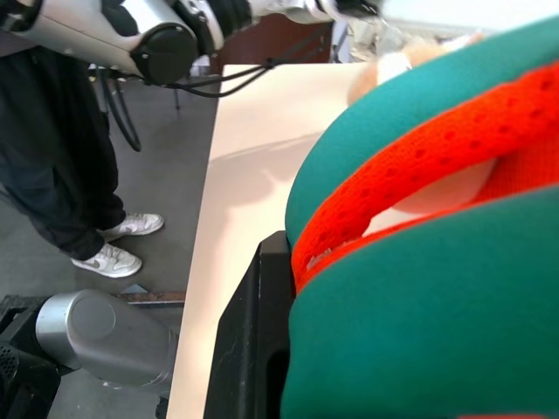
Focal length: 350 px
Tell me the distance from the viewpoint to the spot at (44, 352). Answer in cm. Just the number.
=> 33.3
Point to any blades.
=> No blades in view.
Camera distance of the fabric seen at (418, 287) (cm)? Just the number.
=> 5.0
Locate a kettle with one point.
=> Not in the image.
